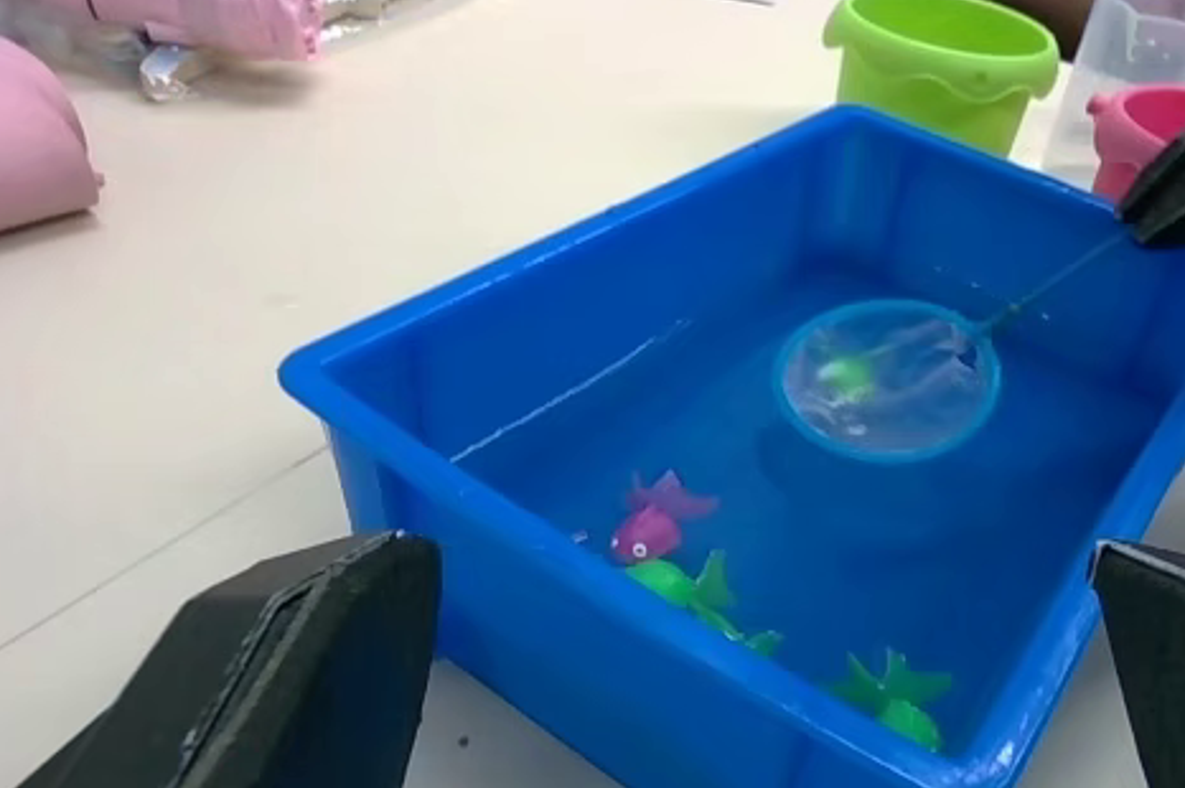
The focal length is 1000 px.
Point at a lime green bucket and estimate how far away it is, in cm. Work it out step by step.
Position in the image: (947, 62)
Edges: (830, 22), (1044, 96)
Span in pixels = √((1044 - 830)² + (96 - 22)²) = 226 px
Real span ≈ 11.3 cm
Distance = focal length × real span / span in pixels = 1000 × 11.3 / 226 = 50.0 cm
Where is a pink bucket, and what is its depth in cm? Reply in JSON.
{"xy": [1135, 133], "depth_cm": 41.4}
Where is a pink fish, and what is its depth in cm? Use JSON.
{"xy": [649, 535], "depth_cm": 30.4}
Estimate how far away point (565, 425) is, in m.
0.328
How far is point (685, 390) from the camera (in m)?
0.362
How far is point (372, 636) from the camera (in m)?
0.079
